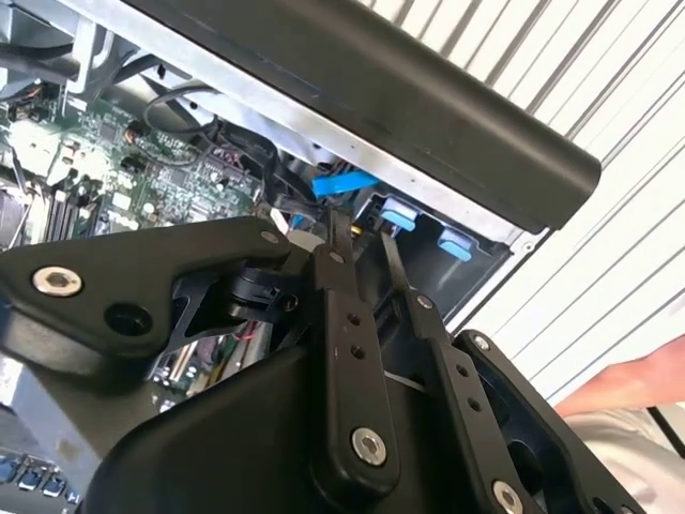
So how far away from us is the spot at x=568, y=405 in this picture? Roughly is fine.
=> 23 inches
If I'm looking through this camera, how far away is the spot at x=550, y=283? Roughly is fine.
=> 15 inches
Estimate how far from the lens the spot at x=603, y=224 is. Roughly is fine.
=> 14 inches
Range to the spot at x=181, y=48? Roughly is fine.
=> 6 inches
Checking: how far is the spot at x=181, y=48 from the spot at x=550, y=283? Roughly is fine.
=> 14 inches
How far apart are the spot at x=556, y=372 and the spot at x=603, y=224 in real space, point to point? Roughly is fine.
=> 7 inches
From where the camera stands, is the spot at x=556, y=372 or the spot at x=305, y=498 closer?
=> the spot at x=305, y=498
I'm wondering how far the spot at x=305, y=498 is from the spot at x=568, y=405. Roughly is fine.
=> 25 inches
